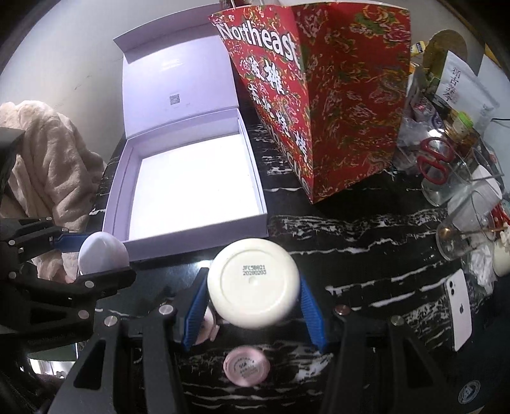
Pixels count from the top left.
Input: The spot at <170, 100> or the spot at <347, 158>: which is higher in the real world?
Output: the spot at <170, 100>
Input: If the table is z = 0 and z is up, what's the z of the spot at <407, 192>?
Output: 0 mm
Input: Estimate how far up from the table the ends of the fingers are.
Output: 107 mm
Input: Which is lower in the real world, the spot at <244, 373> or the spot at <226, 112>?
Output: the spot at <244, 373>
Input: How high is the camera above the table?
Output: 239 mm
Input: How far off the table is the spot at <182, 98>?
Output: 90 mm
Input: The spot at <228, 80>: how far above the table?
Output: 102 mm
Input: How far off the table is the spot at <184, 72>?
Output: 130 mm
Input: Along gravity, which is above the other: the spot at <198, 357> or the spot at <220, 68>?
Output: the spot at <220, 68>
